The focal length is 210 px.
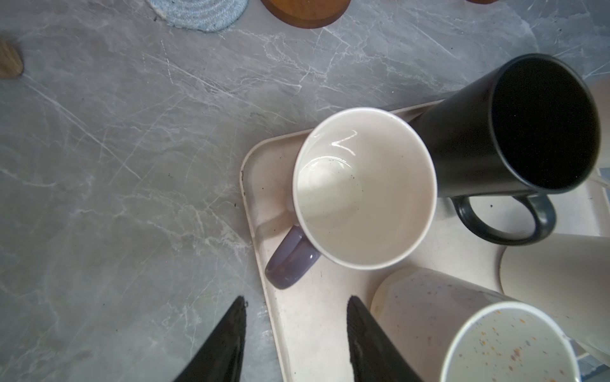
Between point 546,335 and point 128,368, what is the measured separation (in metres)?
0.296

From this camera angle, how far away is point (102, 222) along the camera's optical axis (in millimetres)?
182

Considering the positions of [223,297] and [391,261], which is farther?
[223,297]

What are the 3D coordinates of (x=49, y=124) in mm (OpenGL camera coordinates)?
(-215, 51, -184)

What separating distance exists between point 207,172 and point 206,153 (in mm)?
17

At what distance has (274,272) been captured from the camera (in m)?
0.129

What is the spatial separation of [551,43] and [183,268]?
1.569 feet

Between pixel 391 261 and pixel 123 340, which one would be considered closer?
pixel 391 261

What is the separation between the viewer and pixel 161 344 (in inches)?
7.08

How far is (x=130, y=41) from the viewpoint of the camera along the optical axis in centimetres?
19.8

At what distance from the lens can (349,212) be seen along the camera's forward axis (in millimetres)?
206

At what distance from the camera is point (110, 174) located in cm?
18.6

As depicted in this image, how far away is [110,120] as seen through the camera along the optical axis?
19.0 centimetres

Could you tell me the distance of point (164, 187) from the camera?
0.627ft

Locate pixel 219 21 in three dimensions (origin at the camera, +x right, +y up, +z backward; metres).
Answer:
(-0.076, 0.148, -0.204)

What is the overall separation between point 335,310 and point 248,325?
80mm

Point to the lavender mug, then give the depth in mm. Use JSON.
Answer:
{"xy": [363, 188], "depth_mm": 207}

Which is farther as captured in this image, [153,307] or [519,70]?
[153,307]
